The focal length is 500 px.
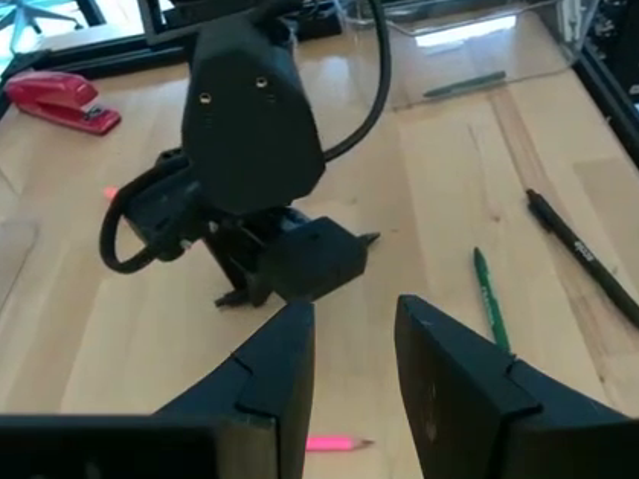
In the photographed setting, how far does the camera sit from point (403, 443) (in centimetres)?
30.9

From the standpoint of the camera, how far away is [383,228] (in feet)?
1.40

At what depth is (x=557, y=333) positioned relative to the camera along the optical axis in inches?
13.38

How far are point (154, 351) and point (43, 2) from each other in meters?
3.33

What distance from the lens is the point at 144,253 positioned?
28.3cm

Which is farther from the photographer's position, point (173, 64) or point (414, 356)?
point (173, 64)

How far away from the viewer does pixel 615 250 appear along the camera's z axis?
1.231 feet

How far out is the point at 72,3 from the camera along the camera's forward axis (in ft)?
9.62

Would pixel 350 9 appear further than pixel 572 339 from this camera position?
Yes

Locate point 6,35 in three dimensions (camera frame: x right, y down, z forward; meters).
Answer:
(-1.930, -1.257, 2.980)

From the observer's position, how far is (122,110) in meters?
0.63

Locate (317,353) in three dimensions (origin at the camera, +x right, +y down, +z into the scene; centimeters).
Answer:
(-0.1, 8.3, 36.0)

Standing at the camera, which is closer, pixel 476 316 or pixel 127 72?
pixel 476 316

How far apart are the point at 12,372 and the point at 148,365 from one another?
11.9cm

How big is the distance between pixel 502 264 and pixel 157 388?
0.28m

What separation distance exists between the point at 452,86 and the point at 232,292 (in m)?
0.33

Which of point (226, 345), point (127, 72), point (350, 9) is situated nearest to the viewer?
point (226, 345)

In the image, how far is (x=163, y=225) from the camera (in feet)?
0.91

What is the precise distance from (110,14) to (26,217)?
2040 millimetres

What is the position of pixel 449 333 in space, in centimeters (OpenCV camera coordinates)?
(2.2, 1.6, 8.6)

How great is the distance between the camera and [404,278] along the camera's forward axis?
0.39m

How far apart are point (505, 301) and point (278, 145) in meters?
0.23

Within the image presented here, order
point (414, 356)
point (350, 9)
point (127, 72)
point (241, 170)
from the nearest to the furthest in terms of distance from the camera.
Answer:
point (414, 356) → point (241, 170) → point (350, 9) → point (127, 72)
